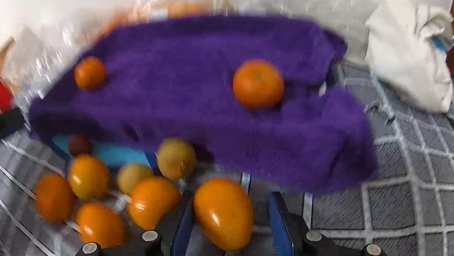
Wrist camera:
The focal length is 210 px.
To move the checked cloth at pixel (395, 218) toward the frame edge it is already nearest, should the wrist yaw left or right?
Left
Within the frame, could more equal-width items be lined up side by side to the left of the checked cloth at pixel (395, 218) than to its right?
Yes
